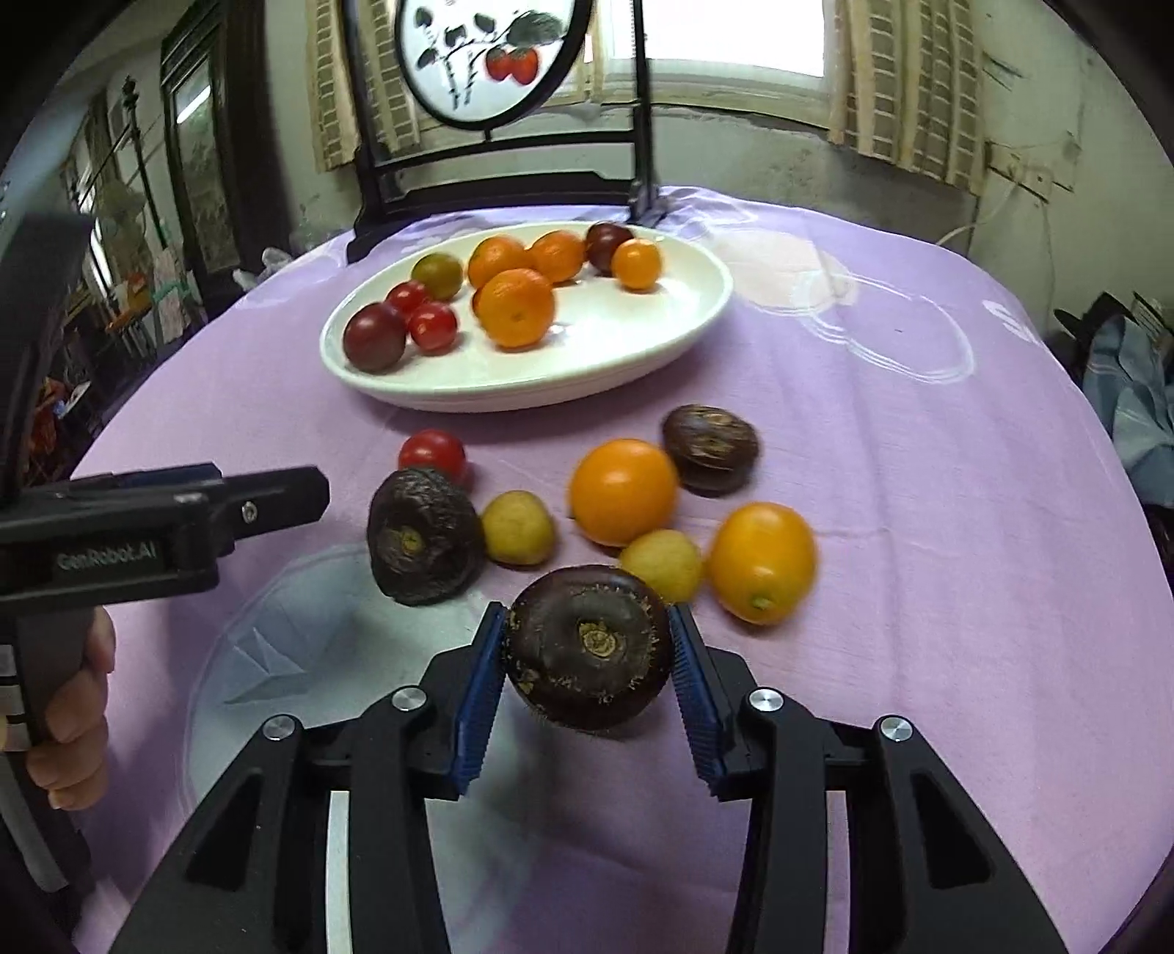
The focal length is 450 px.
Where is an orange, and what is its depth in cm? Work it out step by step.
Location: (621, 494)
Edges: (572, 516), (673, 465)
Apparent span = √((673 − 572)² + (516 − 465)²) = 113 px
True span ≈ 3.8 cm
Depth = focal length × true span / apparent span = 450 × 3.8 / 113 = 15.1 cm
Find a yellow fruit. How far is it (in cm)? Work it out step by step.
Location: (662, 558)
Edges: (638, 539), (698, 587)
Apparent span = √((698 − 638)² + (587 − 539)²) = 77 px
True span ≈ 2.4 cm
Depth = focal length × true span / apparent span = 450 × 2.4 / 77 = 14.0 cm
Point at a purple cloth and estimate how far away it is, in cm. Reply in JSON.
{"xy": [955, 597], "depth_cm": 13.1}
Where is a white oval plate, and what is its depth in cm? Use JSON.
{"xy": [609, 336], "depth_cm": 24.8}
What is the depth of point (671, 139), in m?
0.77
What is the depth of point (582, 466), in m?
0.15
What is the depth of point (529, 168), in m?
0.90
